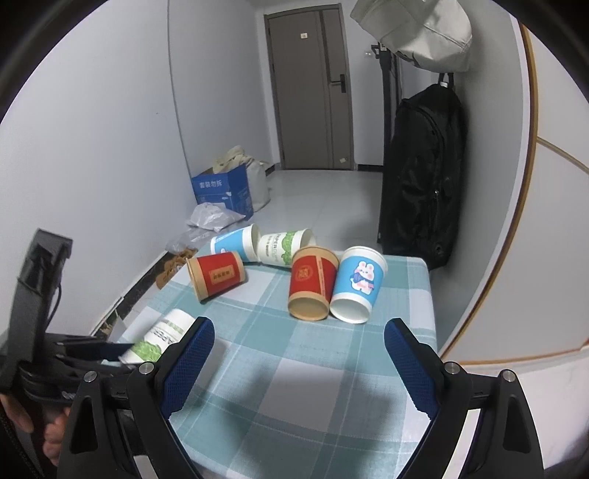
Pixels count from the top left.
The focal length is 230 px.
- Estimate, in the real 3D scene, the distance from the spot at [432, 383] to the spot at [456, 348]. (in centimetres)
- about 48.9cm
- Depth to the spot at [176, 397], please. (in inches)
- about 2.5in
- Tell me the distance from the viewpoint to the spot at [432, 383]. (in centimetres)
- about 6.0cm
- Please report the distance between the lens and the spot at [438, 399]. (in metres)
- about 0.055m
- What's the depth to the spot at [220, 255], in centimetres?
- about 32.1cm
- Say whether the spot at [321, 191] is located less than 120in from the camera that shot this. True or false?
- true
